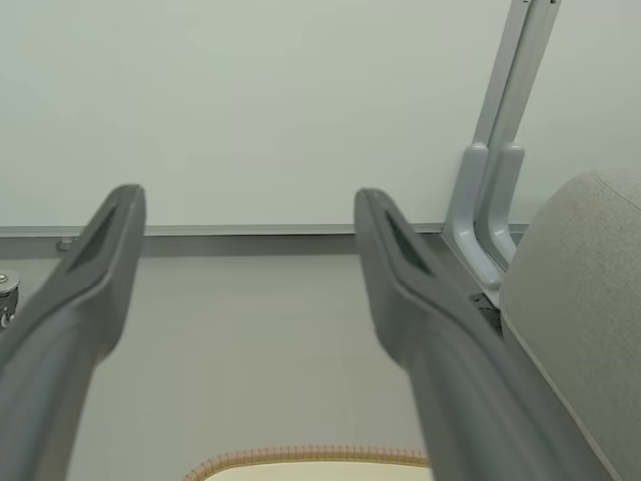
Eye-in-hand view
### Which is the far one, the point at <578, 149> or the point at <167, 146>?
The point at <578, 149>

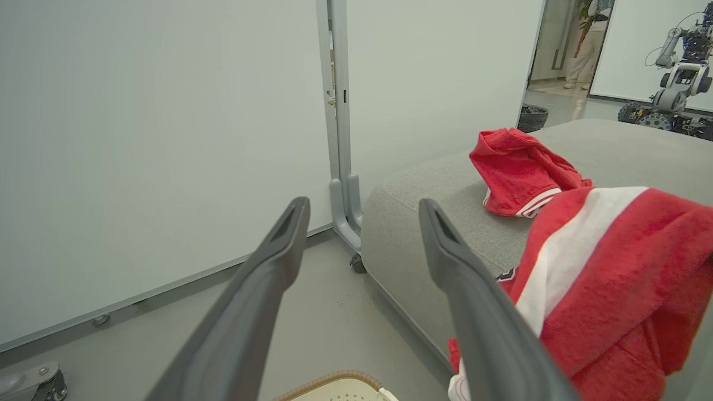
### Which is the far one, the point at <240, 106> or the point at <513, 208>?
The point at <240, 106>

